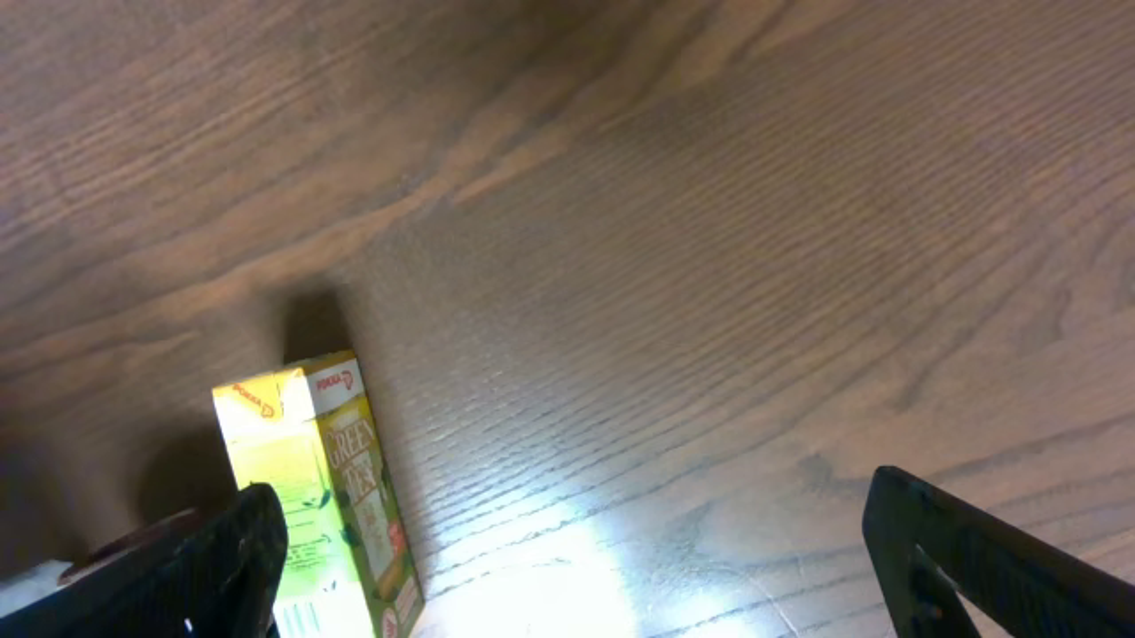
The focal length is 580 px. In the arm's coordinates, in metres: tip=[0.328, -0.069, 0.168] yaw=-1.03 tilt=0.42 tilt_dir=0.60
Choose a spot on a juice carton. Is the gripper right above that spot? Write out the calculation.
Juice carton: at (293, 413)
Spot straight below the gripper: (573, 387)
Gap right in the image ≈ -0.108 m
Gap up in the image ≈ -0.005 m
Image right, in the arm's axes = (cos(yaw), sin(yaw)) = (cos(-1.03), sin(-1.03)) = (0.515, -0.857)
Image up, in the arm's axes = (-sin(yaw), cos(yaw)) = (0.857, 0.515)
Move = gap right × image right + gap up × image up = -0.108 × (0.515, -0.857) + (-0.005) × (0.857, 0.515) = (-0.060, 0.090) m
Target = tip + move = (0.328, -0.069) + (-0.060, 0.090) = (0.268, 0.021) m
Distance to move = √((-0.060)² + 0.090²) = 0.108 m
Lined up (within 0.02 m)? 0.108 ≥ 0.02, so no
